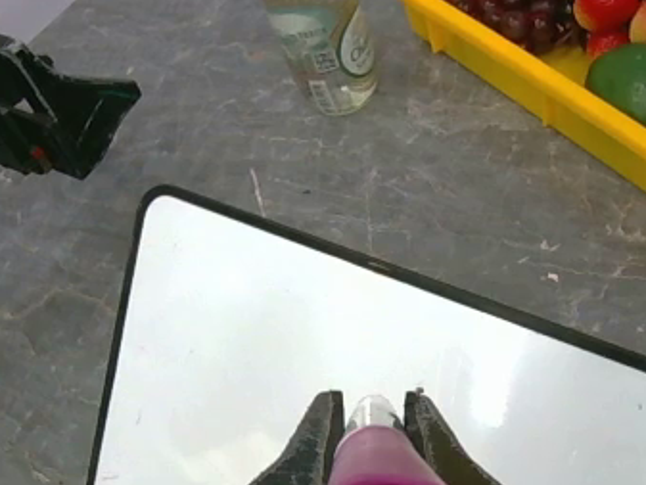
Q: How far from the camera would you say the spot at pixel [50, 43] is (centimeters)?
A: I'd say 79.2 cm.
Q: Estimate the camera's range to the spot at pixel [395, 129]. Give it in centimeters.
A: Around 58.3 cm.
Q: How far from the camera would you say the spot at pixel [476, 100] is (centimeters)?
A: The camera is 57.6 cm from the spot at pixel [476, 100].
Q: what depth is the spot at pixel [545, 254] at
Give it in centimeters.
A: 47.8 cm from the camera.
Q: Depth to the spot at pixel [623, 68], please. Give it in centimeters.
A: Somewhere near 46.8 cm.
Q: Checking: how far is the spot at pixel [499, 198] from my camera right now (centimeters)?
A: It's 51.5 cm away.
